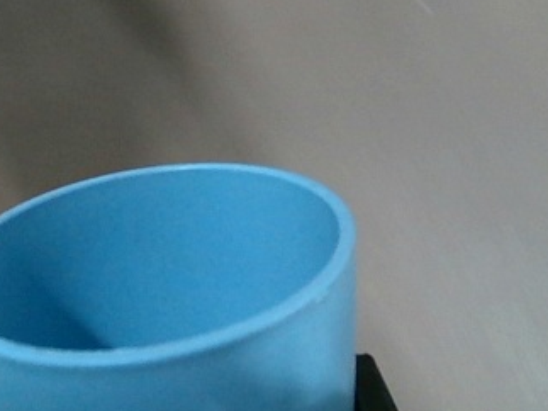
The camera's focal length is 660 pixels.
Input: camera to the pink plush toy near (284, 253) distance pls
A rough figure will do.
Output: The camera can't see the pink plush toy from here.
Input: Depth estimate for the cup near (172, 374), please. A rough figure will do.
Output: around 10 centimetres
